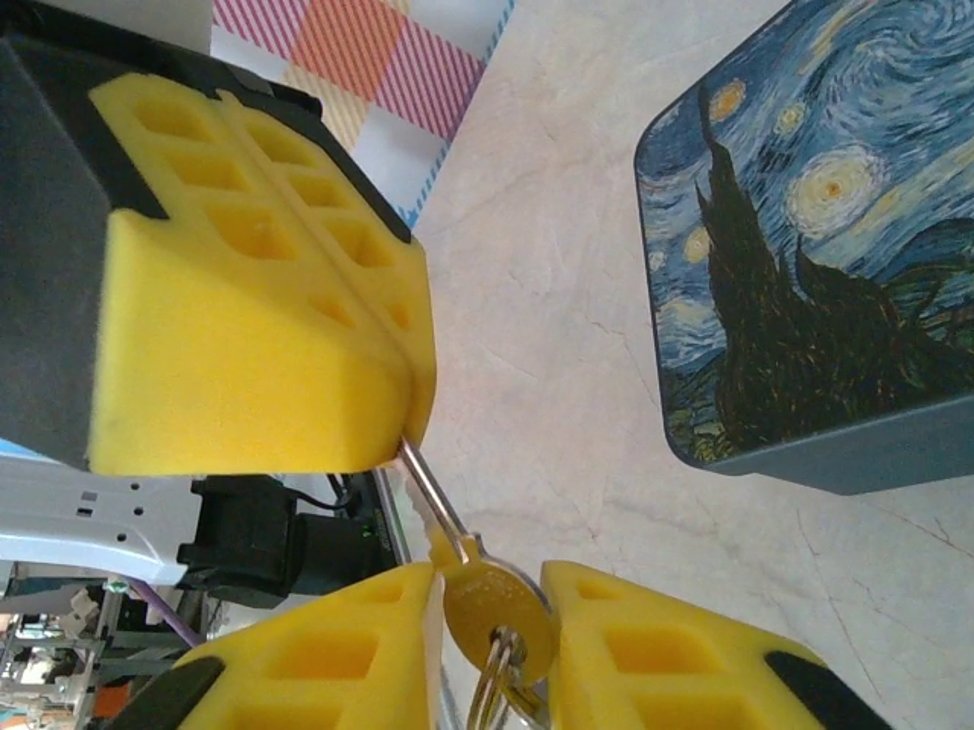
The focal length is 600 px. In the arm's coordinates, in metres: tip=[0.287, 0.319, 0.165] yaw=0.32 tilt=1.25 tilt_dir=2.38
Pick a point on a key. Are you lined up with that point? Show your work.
Key: pixel (489, 593)
Where the gripper would land if lowered vertically: (929, 646)
Gap right in the image: about 0.015 m (as if seen from straight overhead; perspective puts the point's pixel left of the landing spot)
Gap up in the image: about -0.003 m
Image right, in the arm's axes = (cos(yaw), sin(yaw)) = (cos(0.32), sin(0.32)) = (0.949, 0.315)
Image up, in the arm's axes = (-sin(yaw), cos(yaw)) = (-0.315, 0.949)
Move = gap right * image right + gap up * image up = 0.015 * (0.949, 0.315) + (-0.003) * (-0.315, 0.949) = (0.015, 0.002) m
New position = tip + move = (0.287, 0.319) + (0.015, 0.002) = (0.302, 0.321) m
Length of the move = sqrt(0.015^2 + 0.002^2) = 0.015 m
Lined up (within 0.02 m)? 0.015 < 0.02, so yes
